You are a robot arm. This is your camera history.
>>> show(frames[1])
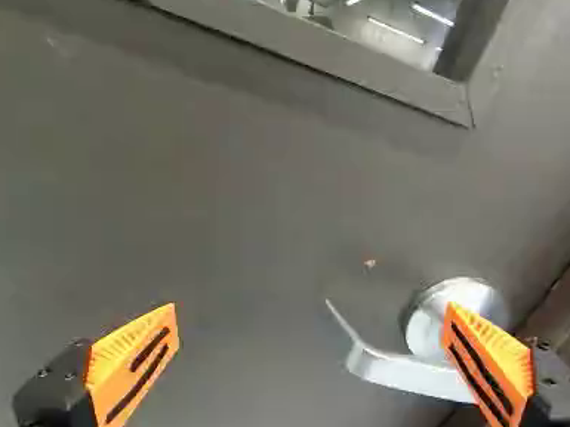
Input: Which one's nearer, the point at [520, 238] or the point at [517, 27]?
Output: The point at [517, 27], by the look of it.
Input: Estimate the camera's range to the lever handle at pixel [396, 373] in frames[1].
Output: 21.7 centimetres or so.
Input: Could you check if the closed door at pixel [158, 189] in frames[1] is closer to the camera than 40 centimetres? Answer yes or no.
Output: Yes.
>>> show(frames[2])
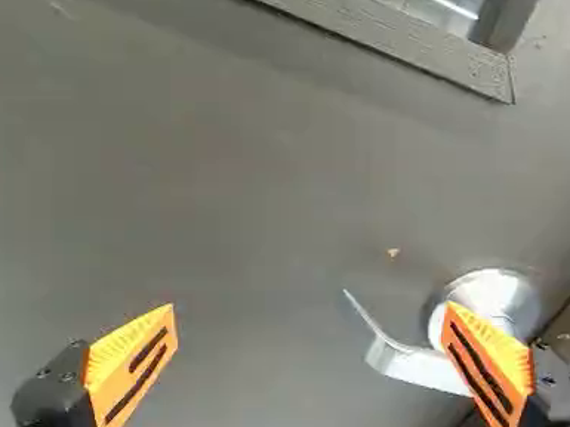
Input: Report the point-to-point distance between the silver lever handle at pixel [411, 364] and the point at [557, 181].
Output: 15.2 centimetres
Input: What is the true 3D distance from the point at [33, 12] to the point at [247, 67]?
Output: approx 10.9 centimetres
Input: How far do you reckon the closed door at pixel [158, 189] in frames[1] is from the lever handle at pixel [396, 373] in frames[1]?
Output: They're about 19.3 centimetres apart.
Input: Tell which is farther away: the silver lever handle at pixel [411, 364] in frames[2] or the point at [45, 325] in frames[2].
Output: The point at [45, 325] in frames[2] is further away.
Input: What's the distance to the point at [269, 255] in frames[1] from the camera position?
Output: 25.7 centimetres from the camera.
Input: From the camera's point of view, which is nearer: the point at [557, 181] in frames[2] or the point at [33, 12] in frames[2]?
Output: The point at [33, 12] in frames[2] is nearer the lens.
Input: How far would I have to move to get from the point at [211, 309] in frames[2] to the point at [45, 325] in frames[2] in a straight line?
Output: Roughly 12.5 centimetres.
